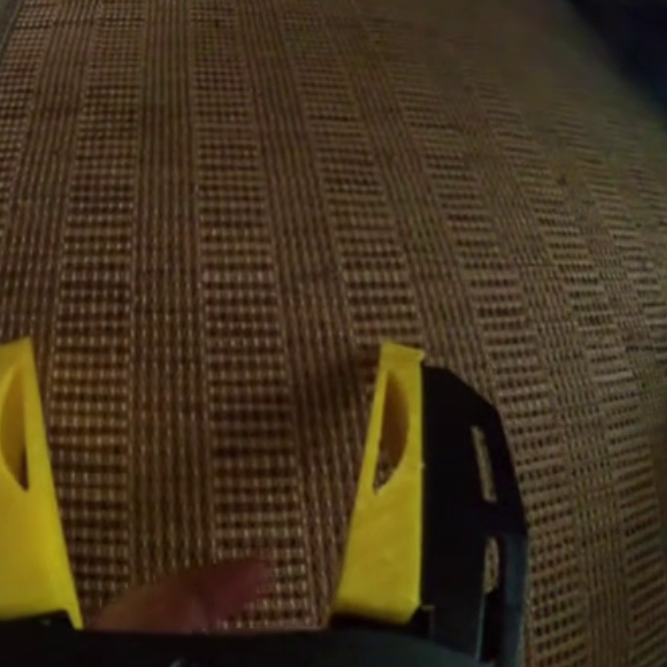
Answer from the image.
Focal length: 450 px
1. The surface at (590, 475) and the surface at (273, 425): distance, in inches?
5.4in
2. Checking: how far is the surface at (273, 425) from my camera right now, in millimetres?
150mm
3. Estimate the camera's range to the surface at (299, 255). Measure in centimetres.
17.9cm
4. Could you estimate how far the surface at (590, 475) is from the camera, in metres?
0.178m
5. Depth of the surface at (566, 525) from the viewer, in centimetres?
16.6cm
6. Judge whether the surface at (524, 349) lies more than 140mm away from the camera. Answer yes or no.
Yes
